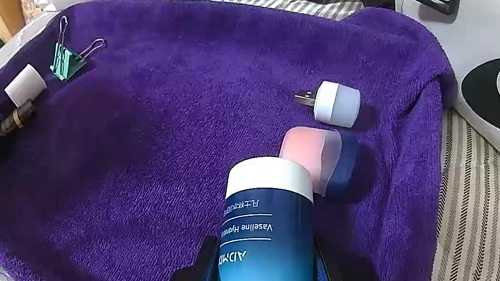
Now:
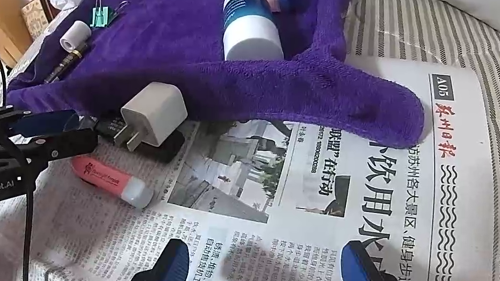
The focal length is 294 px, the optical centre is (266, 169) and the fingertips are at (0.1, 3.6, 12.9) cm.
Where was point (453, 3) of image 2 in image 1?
out of view
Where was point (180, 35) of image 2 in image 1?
[153, 178]
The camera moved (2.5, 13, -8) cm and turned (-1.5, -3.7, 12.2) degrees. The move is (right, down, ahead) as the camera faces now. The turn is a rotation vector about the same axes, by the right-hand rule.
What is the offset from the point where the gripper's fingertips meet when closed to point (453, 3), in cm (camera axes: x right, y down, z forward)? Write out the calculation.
In image 1: out of view, so can't triangulate
Estimated depth ≈ 19.4 cm
Right of the camera ≈ 17.0 cm
Down from the camera ≈ -15.1 cm
Offset = (right, down, depth) - fingertips = (17.0, -15.1, 19.4) - (0.1, 3.6, 12.9) = (16.9, -18.7, 6.5) cm
Would the fingertips close on that exact spot? no
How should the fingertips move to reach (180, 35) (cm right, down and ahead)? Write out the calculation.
In image 1: (153, 178)
Lens distortion: too large to triangulate
Estimated depth ≈ 23.4 cm
Right of the camera ≈ -7.6 cm
Down from the camera ≈ -11.9 cm
Offset = (right, down, depth) - fingertips = (-7.6, -11.9, 23.4) - (0.1, 3.6, 12.9) = (-7.7, -15.5, 10.5) cm
Would the fingertips close on that exact spot? no
